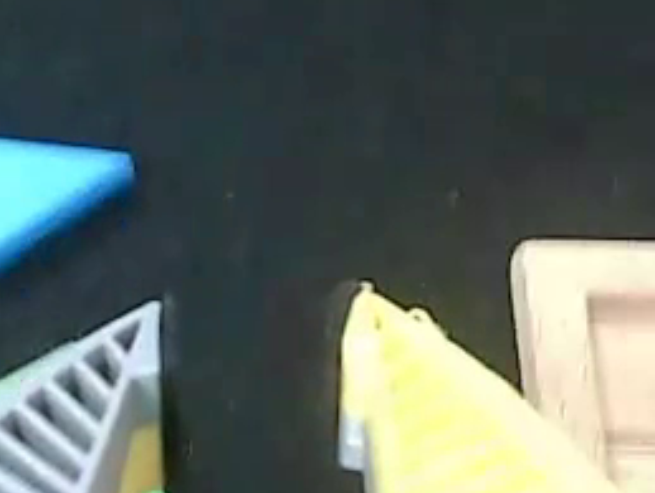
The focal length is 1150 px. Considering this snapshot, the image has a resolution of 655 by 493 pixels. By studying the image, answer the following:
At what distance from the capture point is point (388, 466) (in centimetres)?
10.8

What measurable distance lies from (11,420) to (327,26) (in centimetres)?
11.3

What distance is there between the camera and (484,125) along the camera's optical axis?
196mm

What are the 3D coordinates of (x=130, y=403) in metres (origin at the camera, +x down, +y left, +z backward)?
(0.015, 0.019, -0.112)

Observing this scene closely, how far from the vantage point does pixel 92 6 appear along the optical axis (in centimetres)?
19.7

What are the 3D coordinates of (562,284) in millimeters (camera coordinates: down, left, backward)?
(5, -35, -177)

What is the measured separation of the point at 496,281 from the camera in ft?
0.609

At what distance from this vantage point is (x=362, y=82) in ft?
0.647

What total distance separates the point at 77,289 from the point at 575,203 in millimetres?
82

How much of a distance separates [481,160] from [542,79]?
2.0cm

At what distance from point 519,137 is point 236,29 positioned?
0.171 feet

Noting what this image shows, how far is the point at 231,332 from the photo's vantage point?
177mm

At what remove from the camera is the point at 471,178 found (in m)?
0.192

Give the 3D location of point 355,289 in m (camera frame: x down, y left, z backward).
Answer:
(0.007, -0.004, -0.182)

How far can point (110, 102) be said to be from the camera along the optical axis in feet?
0.625

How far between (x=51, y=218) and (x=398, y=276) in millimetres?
55

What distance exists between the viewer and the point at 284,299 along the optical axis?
180 millimetres
